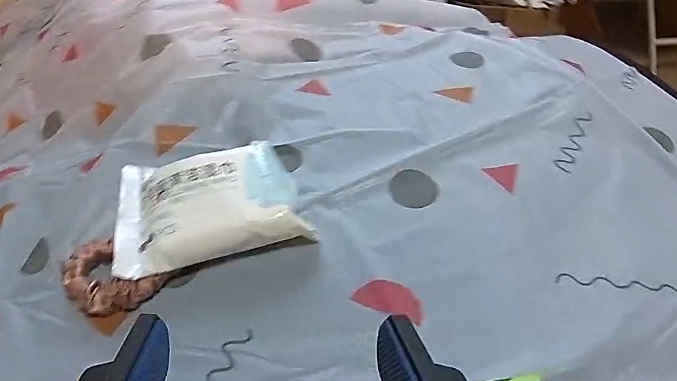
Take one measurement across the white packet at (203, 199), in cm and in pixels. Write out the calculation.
Physical span: about 6.3 cm
Opposite edges: (195, 155), (214, 260)
Span in the image = sqrt((214 - 195)^2 + (260 - 155)^2) = 107 px
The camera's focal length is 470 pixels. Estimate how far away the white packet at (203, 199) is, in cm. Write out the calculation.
Depth = focal length * physical span / span in the image = 470 * 6.3 / 107 = 27.7 cm
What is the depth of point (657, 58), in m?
1.16
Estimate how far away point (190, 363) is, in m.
0.23
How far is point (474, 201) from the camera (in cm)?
26.9
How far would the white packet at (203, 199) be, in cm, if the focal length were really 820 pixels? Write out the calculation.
Depth = focal length * physical span / span in the image = 820 * 6.3 / 107 = 48.3 cm
